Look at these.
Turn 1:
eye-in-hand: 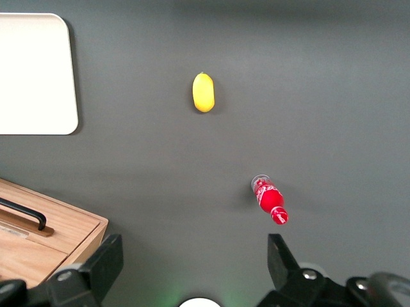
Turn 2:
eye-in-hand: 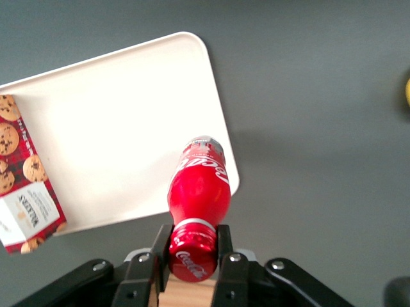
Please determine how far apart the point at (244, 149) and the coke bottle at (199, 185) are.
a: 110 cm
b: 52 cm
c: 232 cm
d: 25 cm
d
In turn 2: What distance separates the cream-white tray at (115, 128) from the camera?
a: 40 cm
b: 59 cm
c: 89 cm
a
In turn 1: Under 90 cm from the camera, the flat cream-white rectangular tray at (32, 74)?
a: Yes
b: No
a
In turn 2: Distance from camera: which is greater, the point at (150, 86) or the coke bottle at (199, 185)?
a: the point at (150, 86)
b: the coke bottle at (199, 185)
a
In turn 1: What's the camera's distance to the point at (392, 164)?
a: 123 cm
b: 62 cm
b
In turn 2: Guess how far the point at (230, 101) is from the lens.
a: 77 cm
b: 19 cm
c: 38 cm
c
